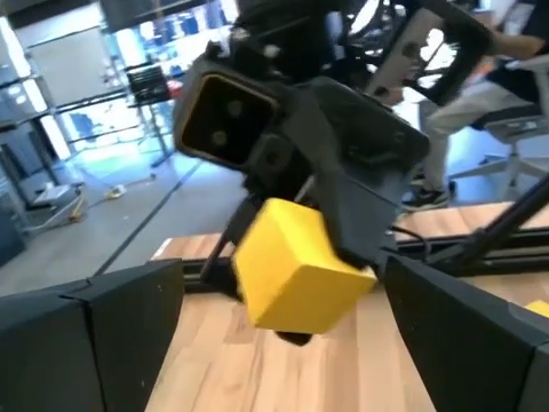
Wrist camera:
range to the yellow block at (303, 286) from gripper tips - 0.8 cm.
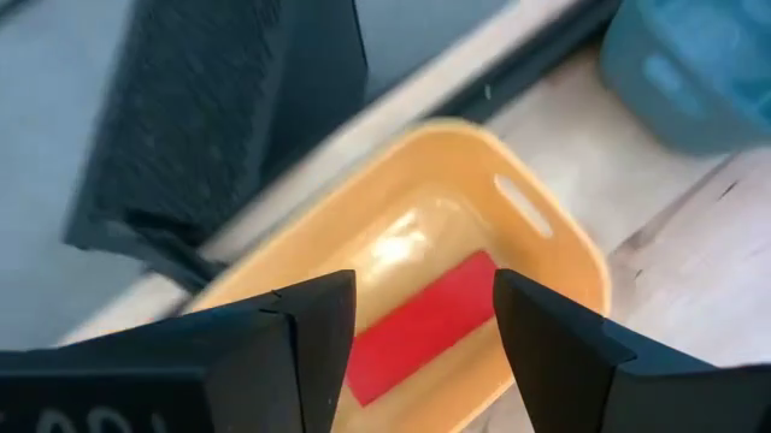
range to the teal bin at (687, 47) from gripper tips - 14.9 cm.
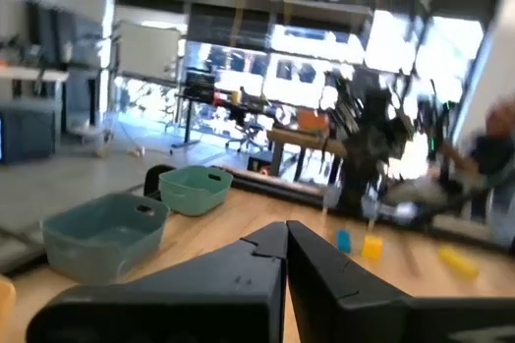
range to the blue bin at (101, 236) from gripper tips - 43.0 cm.
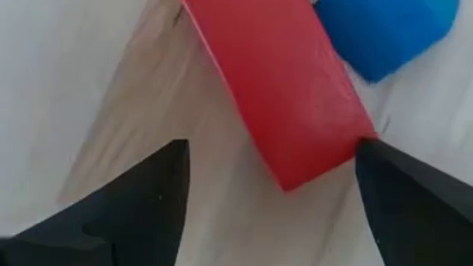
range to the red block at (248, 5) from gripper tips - 4.1 cm.
